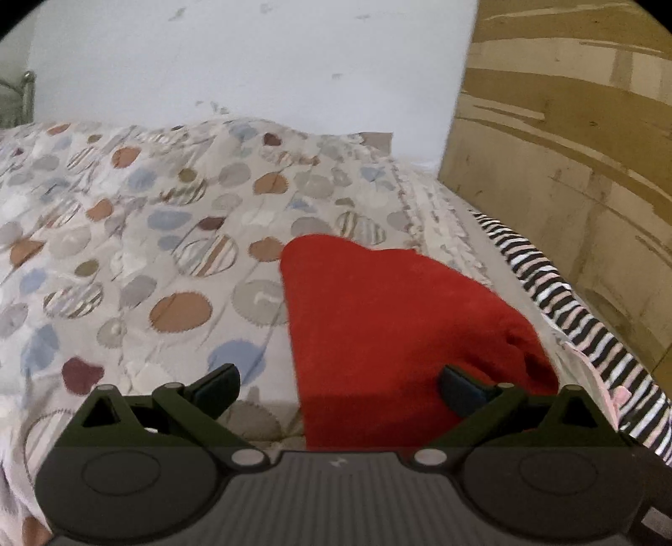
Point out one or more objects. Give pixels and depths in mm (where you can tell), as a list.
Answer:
- white wall (252,63): 1052 mm
- spotted bedspread (139,261): 329 mm
- brown board (567,168): 703 mm
- small red garment (395,336)

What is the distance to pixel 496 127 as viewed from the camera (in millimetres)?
1018

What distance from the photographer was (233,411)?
216mm

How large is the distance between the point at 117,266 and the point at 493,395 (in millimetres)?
398

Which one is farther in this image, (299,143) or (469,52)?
(469,52)

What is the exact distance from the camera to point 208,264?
0.343 meters

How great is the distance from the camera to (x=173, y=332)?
25.8 centimetres

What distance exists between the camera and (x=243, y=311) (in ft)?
0.985

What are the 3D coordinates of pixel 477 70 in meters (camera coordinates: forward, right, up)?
(1.066, 0.636, 1.021)

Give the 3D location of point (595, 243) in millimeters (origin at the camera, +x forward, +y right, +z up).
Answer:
(629, 696, 131)

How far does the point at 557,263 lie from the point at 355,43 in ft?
3.960

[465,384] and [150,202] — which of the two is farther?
[150,202]

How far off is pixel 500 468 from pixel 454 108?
1654mm

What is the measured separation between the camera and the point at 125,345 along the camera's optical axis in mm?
232

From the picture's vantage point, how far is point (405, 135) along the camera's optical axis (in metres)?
1.356

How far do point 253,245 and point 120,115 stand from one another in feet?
4.495

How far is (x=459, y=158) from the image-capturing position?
51.13 inches

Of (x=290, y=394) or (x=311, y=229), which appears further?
(x=311, y=229)
